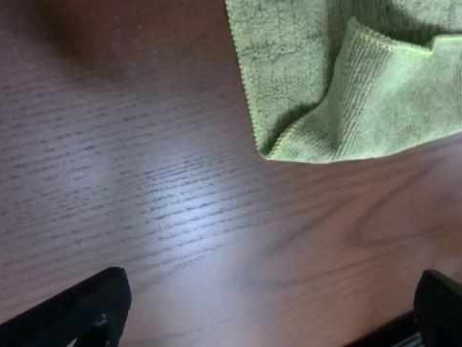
sideways move needed to align with the cloth seen at (376, 75)?
6.2 cm right
If the end effector travels 5 cm straight along where it's pointed, does it stop short of the cloth seen at (376, 75)? True or false?
true
Measure how far the cloth seen at (376, 75) sits above or below the gripper's centerline in the wrist view.
4.5 cm up
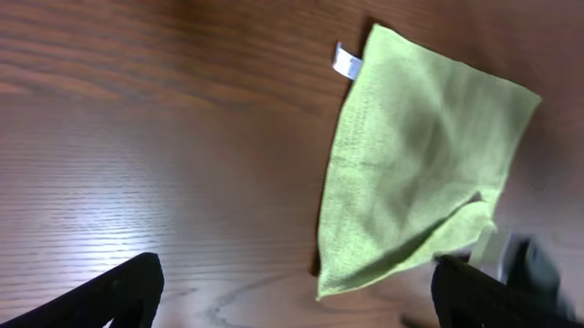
sideways move needed to align with the cloth seen at (434, 117)?
17.9 cm right
If the end effector travels 12 cm straight along where it's pointed, does it stop short of the cloth seen at (434, 117)? True or false?
true
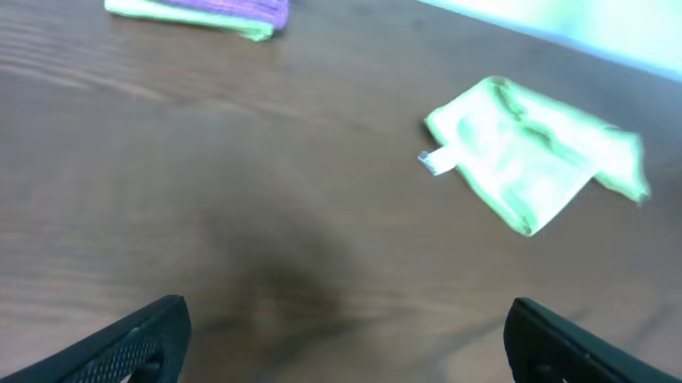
sideways move needed to align with the cloth seen at (526, 147)?
21.9 cm right
If the end effector travels 17 cm straight along where it's pointed, does it stop short of the cloth seen at (526, 147)? True or false?
true
